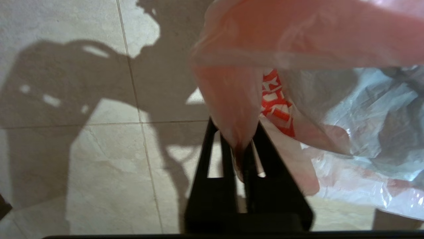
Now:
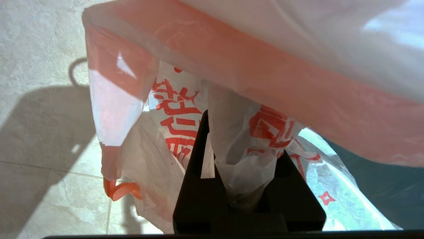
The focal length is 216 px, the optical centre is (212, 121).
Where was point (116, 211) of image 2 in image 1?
[154, 155]
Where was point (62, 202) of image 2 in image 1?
[100, 157]
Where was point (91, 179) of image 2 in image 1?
[119, 126]
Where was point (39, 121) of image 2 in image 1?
[46, 75]
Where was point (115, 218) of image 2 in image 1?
[155, 163]
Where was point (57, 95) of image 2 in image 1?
[52, 39]
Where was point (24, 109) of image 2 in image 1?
[26, 64]
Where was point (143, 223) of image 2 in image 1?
[185, 162]
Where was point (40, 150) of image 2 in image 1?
[60, 107]
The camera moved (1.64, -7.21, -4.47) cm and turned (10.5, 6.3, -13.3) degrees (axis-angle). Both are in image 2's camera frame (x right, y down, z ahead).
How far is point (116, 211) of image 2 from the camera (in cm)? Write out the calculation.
Match in image 1: (154, 155)
Lens distortion: small
Without the rotation = (154, 155) rotated by (-10.5, -6.3, 13.3) degrees = (113, 180)
Shift in y = 180 − 211 = -31 px
Pixels from centre = 180 − 121 = 59 px
Depth = (focal length × move down − pixels from centre × move ahead) ÷ shift = (216 × (-7.21) − 59 × (-4.47)) ÷ (-31) = (-1557.36 − (-263.73)) ÷ (-31) = -1293.63 ÷ (-31) = 41.7 cm
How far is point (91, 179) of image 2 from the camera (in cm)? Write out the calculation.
Match in image 1: (119, 126)
Lens distortion: small
Without the rotation = (119, 126) rotated by (-10.5, -6.3, 13.3) degrees = (85, 141)
Shift in y = 141 − 179 = -38 px
Pixels from centre = 141 − 121 = 20 px
Depth = (focal length × move down − pixels from centre × move ahead) ÷ shift = (216 × (-7.21) − 20 × (-4.47)) ÷ (-38) = (-1557.36 − (-89.4)) ÷ (-38) = -1467.96 ÷ (-38) = 38.6 cm
